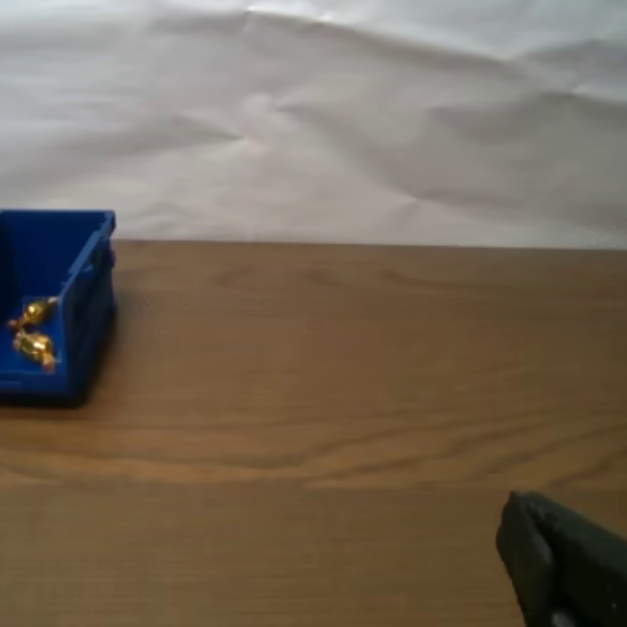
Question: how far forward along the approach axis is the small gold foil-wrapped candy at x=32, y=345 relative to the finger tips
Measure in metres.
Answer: Approx. 0.285 metres.

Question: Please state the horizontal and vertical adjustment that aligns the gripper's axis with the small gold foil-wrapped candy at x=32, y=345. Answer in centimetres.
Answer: Move 16.0 centimetres left and 14.3 centimetres down.

